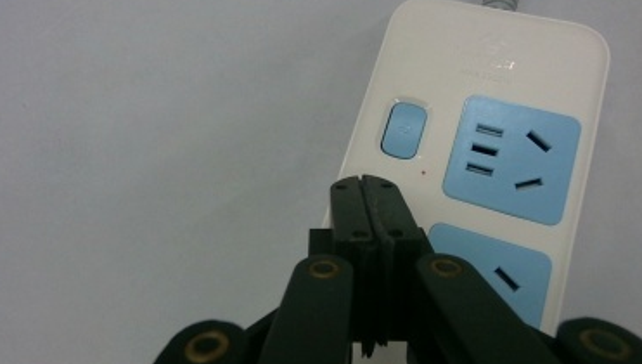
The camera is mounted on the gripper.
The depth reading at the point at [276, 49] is 17 centimetres.
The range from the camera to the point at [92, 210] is 17 centimetres.
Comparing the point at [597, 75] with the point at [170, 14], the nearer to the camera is the point at [597, 75].
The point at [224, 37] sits 18 centimetres from the camera.
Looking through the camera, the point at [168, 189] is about 16 centimetres away.
